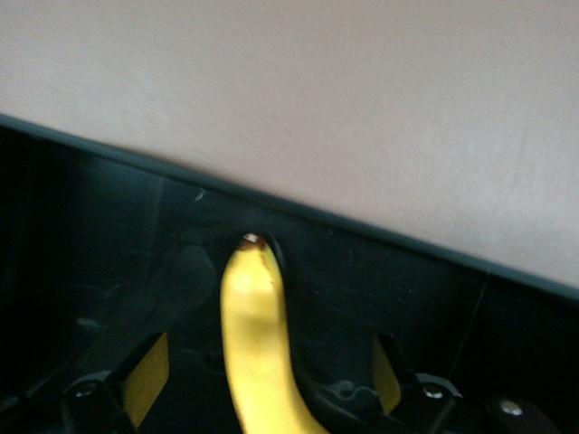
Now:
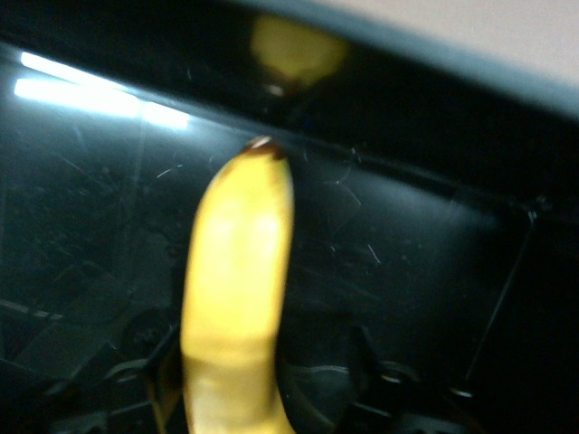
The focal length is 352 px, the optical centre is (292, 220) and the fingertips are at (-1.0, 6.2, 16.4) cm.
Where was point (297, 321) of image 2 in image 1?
[323, 344]
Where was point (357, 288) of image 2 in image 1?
[367, 320]
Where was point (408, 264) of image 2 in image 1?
[402, 303]
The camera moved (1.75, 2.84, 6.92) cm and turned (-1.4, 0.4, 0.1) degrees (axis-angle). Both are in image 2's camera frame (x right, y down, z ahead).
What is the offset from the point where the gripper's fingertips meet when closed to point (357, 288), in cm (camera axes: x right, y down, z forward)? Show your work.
In image 1: (367, 320)
Lens distortion: small
Corrected for the turn = (367, 320) rotated by (1.4, -0.4, -0.1) degrees = (364, 311)
Parallax in y = 311 - 288 = 23 px
Pixels from centre = 311 - 220 = 91 px
Depth = (focal length × move down - pixels from centre × move ahead) / parallax = (352 × 2.84 - 91 × 6.92) / 23 = (999.68 - 629.72) / 23 = 369.96 / 23 = 16.1 cm
Right of the camera = (x - centre x) × depth / focal length = (357 - 292) × 16.1 / 352 = 3.0 cm
Down from the camera = (y - centre y) × depth / focal length = (288 - 220) × 16.1 / 352 = 3.1 cm
From the fingertips = (right, down, depth) - fingertips = (3.0, 3.1, 16.1) - (-1.0, 6.2, 16.4) = (4.0, -3.1, -0.3) cm
Would the fingertips close on that exact spot? no
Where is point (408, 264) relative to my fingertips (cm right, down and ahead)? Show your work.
In image 1: (402, 303)
Lens distortion: small
Corrected for the turn = (402, 303) rotated by (1.4, -0.4, -0.1) degrees = (399, 294)
Parallax in y = 294 - 264 = 30 px
Pixels from centre = 294 - 220 = 74 px
Depth = (focal length × move down - pixels from centre × move ahead) / parallax = (352 × 2.84 - 74 × 6.92) / 30 = (999.68 - 512.08) / 30 = 487.6 / 30 = 16.3 cm
Right of the camera = (x - centre x) × depth / focal length = (408 - 292) × 16.3 / 352 = 5.4 cm
Down from the camera = (y - centre y) × depth / focal length = (264 - 220) × 16.3 / 352 = 2.0 cm
From the fingertips = (right, down, depth) - fingertips = (5.4, 2.0, 16.3) - (-1.0, 6.2, 16.4) = (6.4, -4.2, -0.1) cm
Would the fingertips close on that exact spot? no
